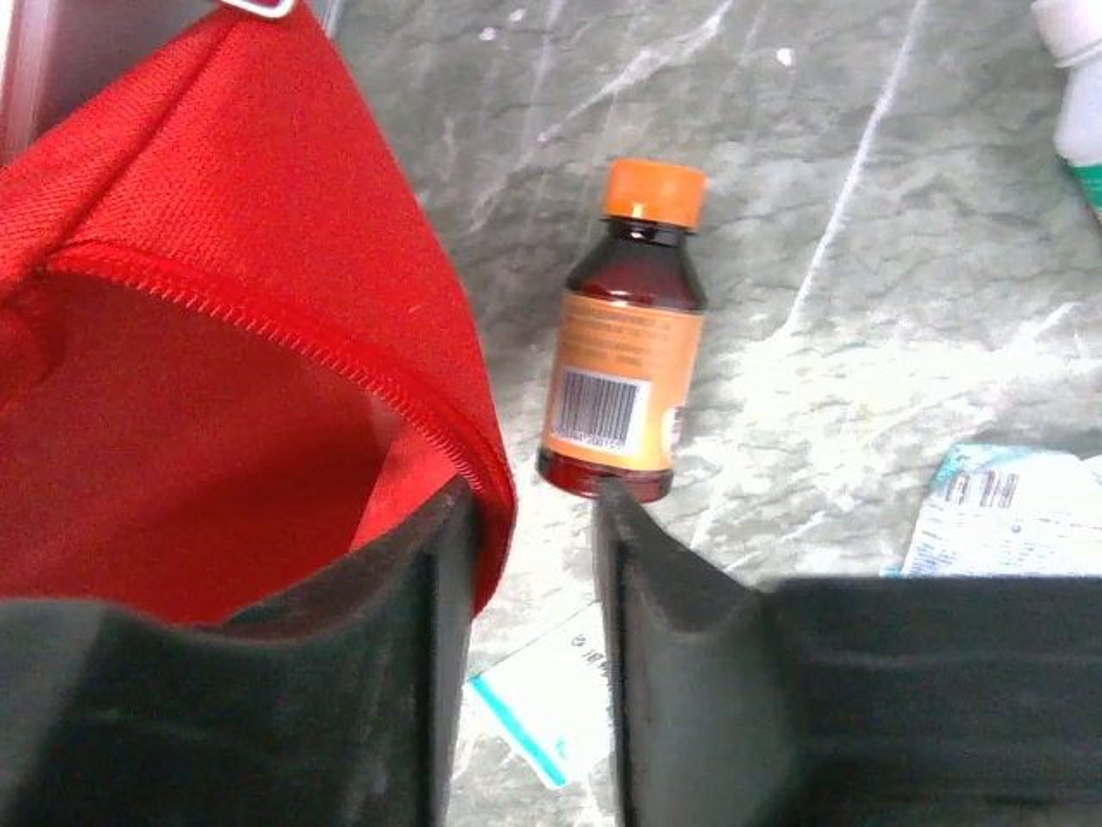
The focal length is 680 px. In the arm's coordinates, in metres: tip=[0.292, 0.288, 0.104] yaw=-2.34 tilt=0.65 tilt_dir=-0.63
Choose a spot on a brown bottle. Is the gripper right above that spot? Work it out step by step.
Brown bottle: at (632, 302)
Spot straight below the gripper: (572, 423)
Offset right in the image ≈ 0.017 m
Offset up in the image ≈ 0.036 m
Image right, in the arm's axes = (cos(yaw), sin(yaw)) = (cos(-2.34), sin(-2.34)) = (-0.696, -0.718)
Image up, in the arm's axes = (-sin(yaw), cos(yaw)) = (0.718, -0.696)
Move = offset right * image right + offset up * image up = 0.017 * (-0.696, -0.718) + 0.036 * (0.718, -0.696) = (0.014, -0.037) m
Goal = tip + move = (0.292, 0.288) + (0.014, -0.037) = (0.306, 0.251) m
Length of the move = sqrt(0.014^2 + (-0.037)^2) = 0.040 m
Lined up (within 0.02 m)? 0.040 >= 0.02, so no
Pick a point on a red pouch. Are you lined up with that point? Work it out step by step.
Red pouch: at (197, 466)
Spot straight below the gripper: (572, 423)
Offset right in the image ≈ -0.107 m
Offset up in the image ≈ -0.012 m
Image right, in the arm's axes = (cos(yaw), sin(yaw)) = (cos(-2.34), sin(-2.34)) = (-0.696, -0.718)
Image up, in the arm's axes = (-sin(yaw), cos(yaw)) = (0.718, -0.696)
Move = offset right * image right + offset up * image up = -0.107 * (-0.696, -0.718) + (-0.012) * (0.718, -0.696) = (0.066, 0.085) m
Goal = tip + move = (0.292, 0.288) + (0.066, 0.085) = (0.358, 0.373) m
Length of the move = sqrt(0.066^2 + 0.085^2) = 0.108 m
Lined up (within 0.02 m)? 0.108 >= 0.02, so no
